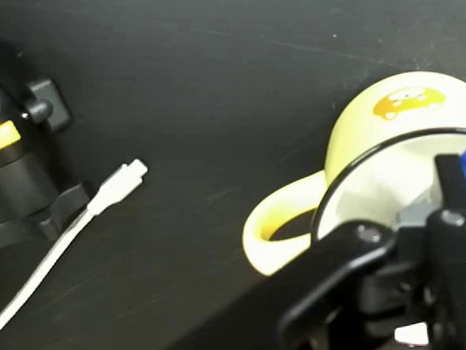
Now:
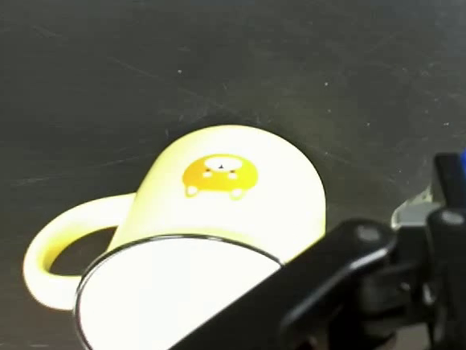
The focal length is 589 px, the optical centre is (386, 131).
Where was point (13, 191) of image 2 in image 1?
[203, 213]
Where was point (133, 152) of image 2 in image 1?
[307, 137]
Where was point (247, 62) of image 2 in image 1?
[397, 6]
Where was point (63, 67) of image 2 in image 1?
[230, 63]
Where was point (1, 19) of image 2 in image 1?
[168, 31]
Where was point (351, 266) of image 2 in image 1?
on the gripper
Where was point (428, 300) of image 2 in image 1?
on the gripper
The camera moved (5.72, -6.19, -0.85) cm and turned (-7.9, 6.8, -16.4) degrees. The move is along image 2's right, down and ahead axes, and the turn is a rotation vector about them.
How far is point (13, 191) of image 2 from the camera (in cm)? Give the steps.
In image 1: (203, 213)
Lens distortion: small
With the camera's turn undone = (203, 213) rotated by (7.9, -6.8, 16.4) degrees = (120, 67)
Parallax in y = 67 - 191 = -124 px
Pixels from centre = 67 - 131 = -64 px
Depth = (focal length * move down - pixels from centre * move ahead) / parallax = (589 * (-6.19) - (-64) * (-0.85)) / (-124) = (-3645.91 - 54.4) / (-124) = -3700.31 / (-124) = 29.8 cm
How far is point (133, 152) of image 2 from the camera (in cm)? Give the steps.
In image 1: (307, 137)
Lens distortion: small
With the camera's turn undone = (307, 137) rotated by (7.9, -6.8, 16.4) degrees = (247, 22)
Parallax in y = 22 - 152 = -130 px
Pixels from centre = 22 - 131 = -109 px
Depth = (focal length * move down - pixels from centre * move ahead) / parallax = (589 * (-6.19) - (-109) * (-0.85)) / (-130) = (-3645.91 - 92.65) / (-130) = -3738.56 / (-130) = 28.8 cm
